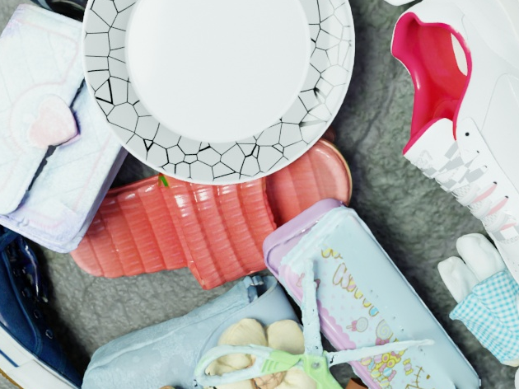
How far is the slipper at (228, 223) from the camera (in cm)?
59.3
